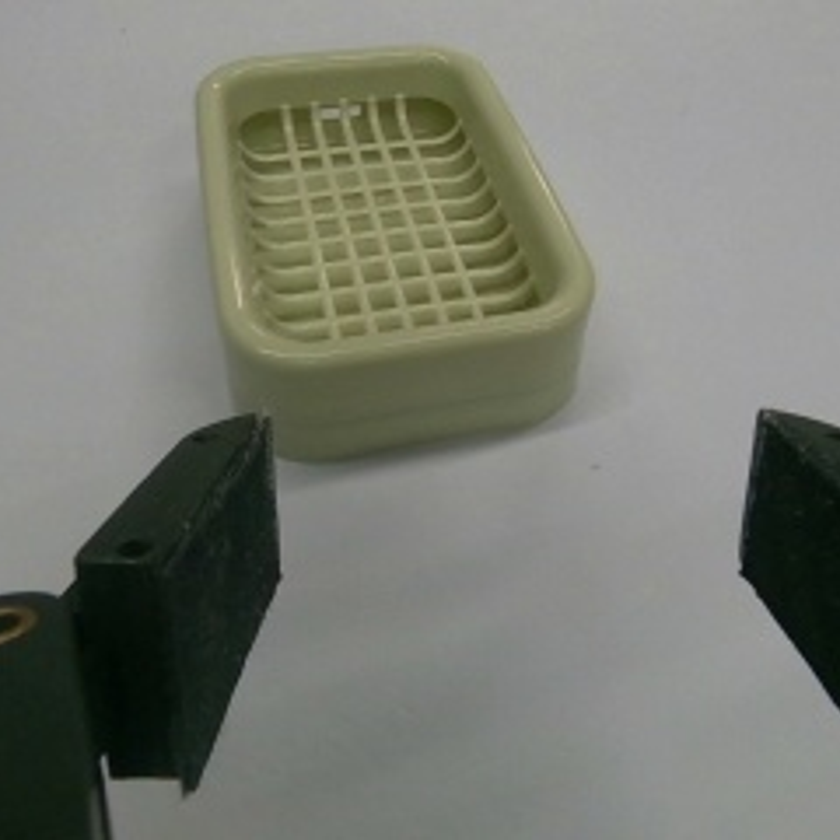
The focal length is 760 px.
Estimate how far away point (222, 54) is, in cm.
28.1
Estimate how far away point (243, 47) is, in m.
0.28
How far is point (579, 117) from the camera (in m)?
0.27
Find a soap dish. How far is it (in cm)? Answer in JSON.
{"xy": [393, 246], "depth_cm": 20.3}
